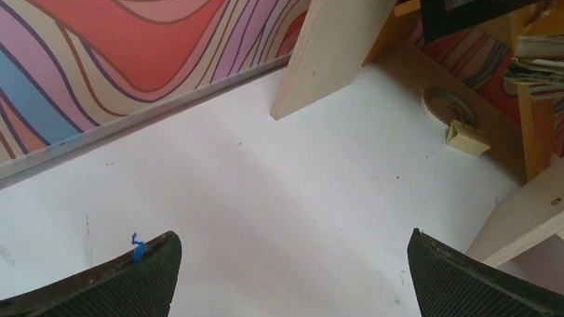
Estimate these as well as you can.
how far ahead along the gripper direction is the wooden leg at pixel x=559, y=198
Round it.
0.09 meters
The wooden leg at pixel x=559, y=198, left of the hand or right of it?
right
